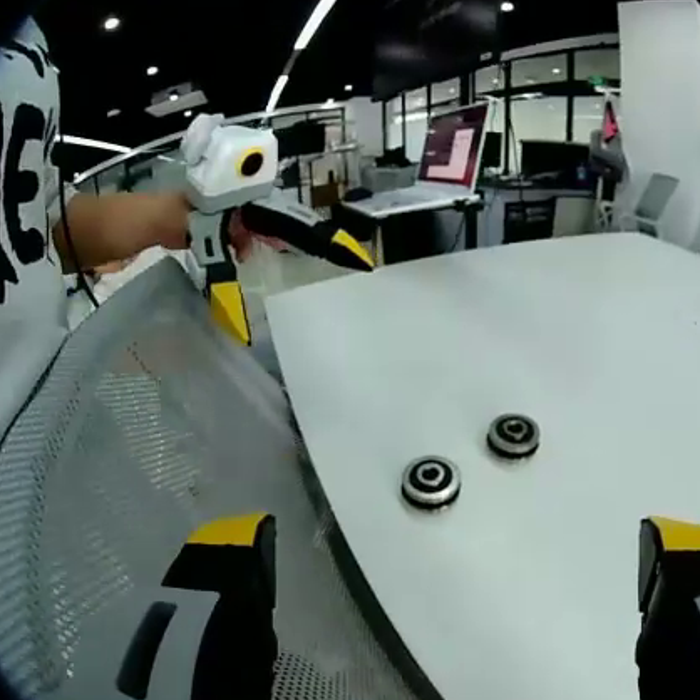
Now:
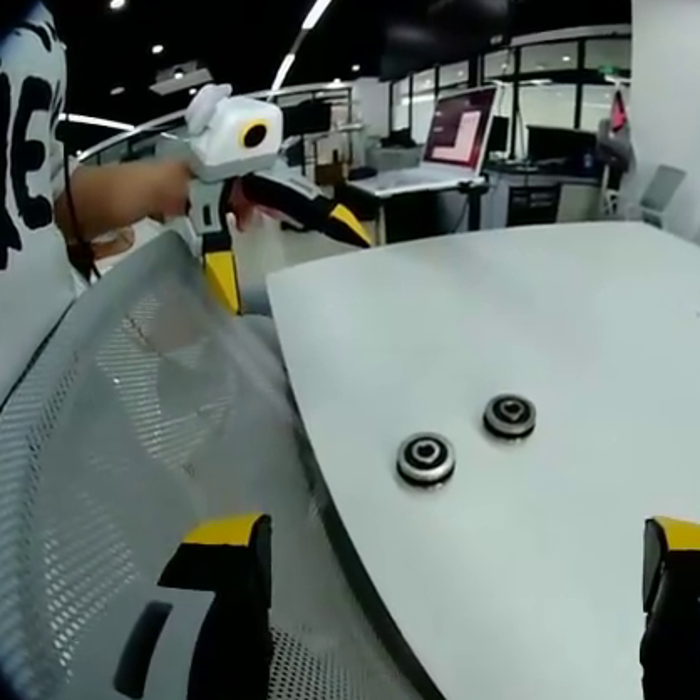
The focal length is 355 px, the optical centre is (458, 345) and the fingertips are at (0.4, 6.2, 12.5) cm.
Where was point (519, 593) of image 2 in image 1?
[525, 608]
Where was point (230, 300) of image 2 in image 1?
[240, 332]
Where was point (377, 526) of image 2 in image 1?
[383, 548]
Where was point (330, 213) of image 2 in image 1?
[331, 239]
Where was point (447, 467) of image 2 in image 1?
[452, 489]
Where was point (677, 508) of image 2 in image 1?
[673, 510]
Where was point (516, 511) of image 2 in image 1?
[521, 529]
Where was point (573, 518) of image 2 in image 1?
[577, 533]
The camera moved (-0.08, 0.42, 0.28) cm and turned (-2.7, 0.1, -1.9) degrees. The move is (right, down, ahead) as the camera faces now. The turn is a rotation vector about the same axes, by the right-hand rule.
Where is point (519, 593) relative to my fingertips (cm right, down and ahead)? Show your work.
In image 1: (525, 608)
Lens distortion: too large to triangulate
Depth by eye ≈ 17.4 cm
Right of the camera ≈ 3.7 cm
Down from the camera ≈ 15.0 cm
From the fingertips = (right, down, depth) - fingertips = (3.7, 15.0, 17.4) - (0.4, 6.2, 12.5) = (3.3, 8.8, 4.9) cm
Between the fingers? no
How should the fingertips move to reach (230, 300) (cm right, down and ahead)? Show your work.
In image 1: (240, 332)
Lens distortion: too large to triangulate
Depth by eye ≈ 24.8 cm
Right of the camera ≈ -18.8 cm
Down from the camera ≈ -3.7 cm
From the fingertips = (right, down, depth) - fingertips = (-18.8, -3.7, 24.8) - (0.4, 6.2, 12.5) = (-19.2, -9.9, 12.3) cm
Between the fingers? no
